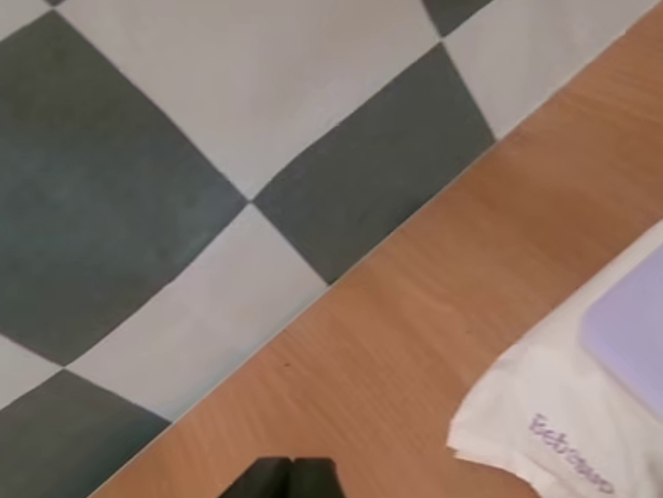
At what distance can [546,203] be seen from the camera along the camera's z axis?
0.400 meters

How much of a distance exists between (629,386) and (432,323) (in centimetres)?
17.0

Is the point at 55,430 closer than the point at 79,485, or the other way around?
the point at 55,430

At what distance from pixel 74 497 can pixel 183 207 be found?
0.241 m

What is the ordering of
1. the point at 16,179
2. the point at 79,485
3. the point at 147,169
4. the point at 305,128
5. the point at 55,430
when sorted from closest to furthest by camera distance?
the point at 16,179, the point at 147,169, the point at 305,128, the point at 55,430, the point at 79,485

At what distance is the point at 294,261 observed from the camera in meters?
0.440

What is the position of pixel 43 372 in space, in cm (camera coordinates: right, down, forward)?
(-17.5, 7.5, 40.5)

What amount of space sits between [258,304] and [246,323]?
0.053 ft

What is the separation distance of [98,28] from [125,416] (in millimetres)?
255

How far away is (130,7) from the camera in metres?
0.319

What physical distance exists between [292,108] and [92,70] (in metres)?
0.109

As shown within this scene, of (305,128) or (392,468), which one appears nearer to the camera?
(392,468)

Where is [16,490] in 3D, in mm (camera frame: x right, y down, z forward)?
(-216, 165, 449)

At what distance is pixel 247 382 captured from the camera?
1.462ft

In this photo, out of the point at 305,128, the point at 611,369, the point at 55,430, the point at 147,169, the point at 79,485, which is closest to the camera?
the point at 611,369

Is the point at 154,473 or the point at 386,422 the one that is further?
the point at 154,473

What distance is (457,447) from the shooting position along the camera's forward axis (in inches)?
11.42

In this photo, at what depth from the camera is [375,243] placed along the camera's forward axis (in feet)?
1.498

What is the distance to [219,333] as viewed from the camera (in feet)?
1.454

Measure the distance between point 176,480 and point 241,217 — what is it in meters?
0.177

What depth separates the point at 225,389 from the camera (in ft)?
1.488

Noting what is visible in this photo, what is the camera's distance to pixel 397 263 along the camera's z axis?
43.6 cm

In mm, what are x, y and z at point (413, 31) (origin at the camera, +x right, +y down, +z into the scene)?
(48, -126, 396)
